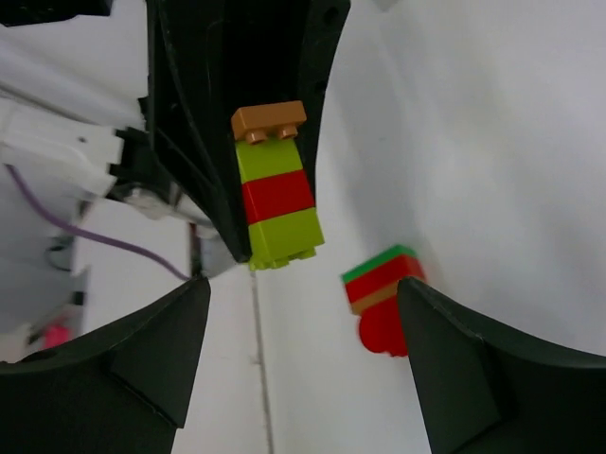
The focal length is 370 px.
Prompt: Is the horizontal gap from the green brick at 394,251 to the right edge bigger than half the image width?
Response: No.

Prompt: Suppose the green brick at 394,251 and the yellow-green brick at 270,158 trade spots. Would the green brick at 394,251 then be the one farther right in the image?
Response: No.

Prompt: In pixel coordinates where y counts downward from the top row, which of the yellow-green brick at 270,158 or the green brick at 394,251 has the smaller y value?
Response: The yellow-green brick.

